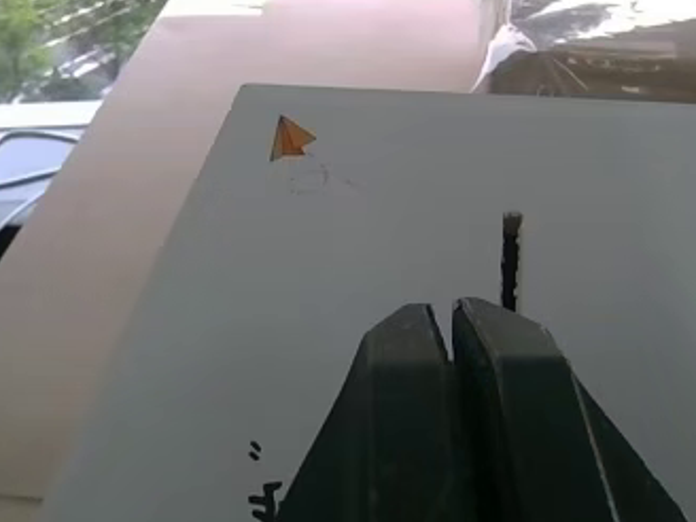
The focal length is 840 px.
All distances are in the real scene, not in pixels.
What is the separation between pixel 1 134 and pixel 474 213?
860mm

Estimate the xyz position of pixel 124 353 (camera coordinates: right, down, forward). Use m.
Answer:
(-0.033, 0.014, 0.125)

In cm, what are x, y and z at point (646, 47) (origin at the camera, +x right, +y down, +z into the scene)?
(11.7, -8.3, 32.6)

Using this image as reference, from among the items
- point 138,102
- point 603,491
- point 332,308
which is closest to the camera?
point 603,491

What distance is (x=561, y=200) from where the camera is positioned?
145 mm

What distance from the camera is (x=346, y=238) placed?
14.1 centimetres

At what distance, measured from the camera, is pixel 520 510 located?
0.201ft

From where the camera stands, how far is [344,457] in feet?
0.227

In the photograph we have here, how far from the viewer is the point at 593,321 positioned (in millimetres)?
124

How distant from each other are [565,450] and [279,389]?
0.059 m

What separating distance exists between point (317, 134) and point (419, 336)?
0.086m

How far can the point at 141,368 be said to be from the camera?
12.2 cm

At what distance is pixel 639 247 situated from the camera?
136mm

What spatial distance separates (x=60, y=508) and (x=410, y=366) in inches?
2.20

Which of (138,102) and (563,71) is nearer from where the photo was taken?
(563,71)

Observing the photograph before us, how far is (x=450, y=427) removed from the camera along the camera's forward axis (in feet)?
0.228

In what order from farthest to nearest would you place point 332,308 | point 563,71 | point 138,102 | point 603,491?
1. point 138,102
2. point 563,71
3. point 332,308
4. point 603,491

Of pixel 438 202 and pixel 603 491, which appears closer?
pixel 603 491

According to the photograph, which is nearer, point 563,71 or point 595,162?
point 595,162

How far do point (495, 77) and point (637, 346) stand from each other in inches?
9.89

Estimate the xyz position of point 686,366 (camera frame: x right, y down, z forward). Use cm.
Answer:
(4.8, 1.5, 11.8)

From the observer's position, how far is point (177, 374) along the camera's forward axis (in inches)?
4.73

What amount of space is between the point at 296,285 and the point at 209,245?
0.061 feet
